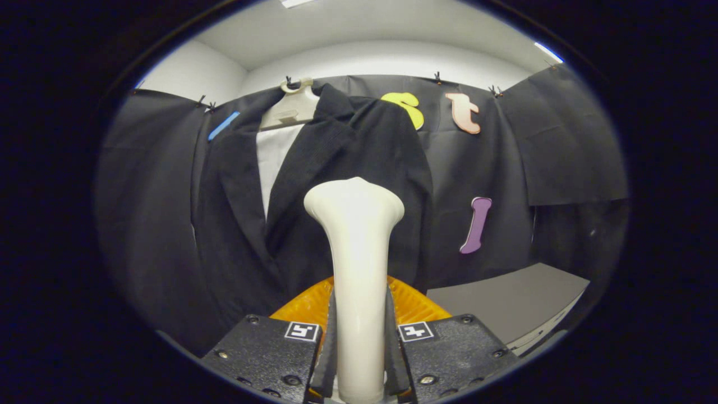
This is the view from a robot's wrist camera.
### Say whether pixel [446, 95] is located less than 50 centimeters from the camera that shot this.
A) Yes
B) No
B) No

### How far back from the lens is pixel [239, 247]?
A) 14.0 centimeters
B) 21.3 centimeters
B) 21.3 centimeters

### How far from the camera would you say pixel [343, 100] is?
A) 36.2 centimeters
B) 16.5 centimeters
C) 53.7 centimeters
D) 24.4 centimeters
D) 24.4 centimeters

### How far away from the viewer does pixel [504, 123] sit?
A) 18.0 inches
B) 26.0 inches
B) 26.0 inches

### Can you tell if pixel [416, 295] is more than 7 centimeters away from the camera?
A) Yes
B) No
A) Yes

